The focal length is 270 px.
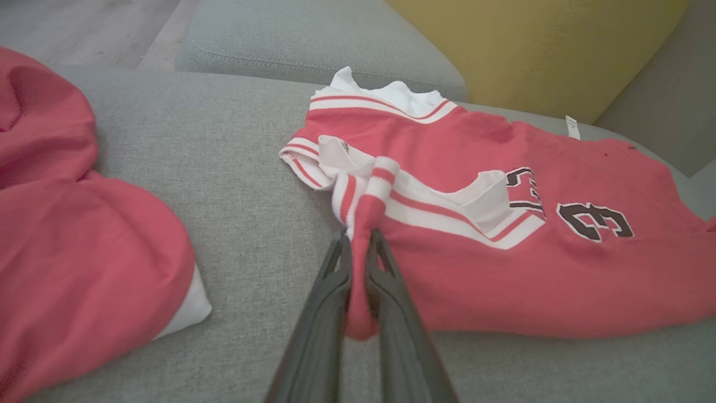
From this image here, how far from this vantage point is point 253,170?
0.181 m

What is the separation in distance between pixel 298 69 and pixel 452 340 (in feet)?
1.446

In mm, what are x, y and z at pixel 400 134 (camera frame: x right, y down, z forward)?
(37, -68, 235)

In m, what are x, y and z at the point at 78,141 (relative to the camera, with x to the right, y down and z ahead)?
(-0.153, -0.040, 0.143)

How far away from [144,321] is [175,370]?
0.023m

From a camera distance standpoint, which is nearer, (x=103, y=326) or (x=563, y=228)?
(x=103, y=326)

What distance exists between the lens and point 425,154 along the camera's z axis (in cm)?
22.9

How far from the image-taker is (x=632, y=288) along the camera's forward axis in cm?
16.7

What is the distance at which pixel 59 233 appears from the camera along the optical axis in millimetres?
108

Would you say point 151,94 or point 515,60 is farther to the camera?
point 515,60

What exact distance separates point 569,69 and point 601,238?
0.462 m

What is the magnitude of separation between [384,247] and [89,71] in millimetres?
324

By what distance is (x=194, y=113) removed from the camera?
0.214m

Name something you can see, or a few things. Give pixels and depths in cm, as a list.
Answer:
- grey sofa seat (235, 168): 17.8 cm
- red jersey (503, 280): 12.9 cm

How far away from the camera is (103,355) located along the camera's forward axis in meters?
0.092

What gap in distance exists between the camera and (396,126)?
0.235 m

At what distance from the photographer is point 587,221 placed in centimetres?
21.4

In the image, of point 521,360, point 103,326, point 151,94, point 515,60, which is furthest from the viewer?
point 515,60
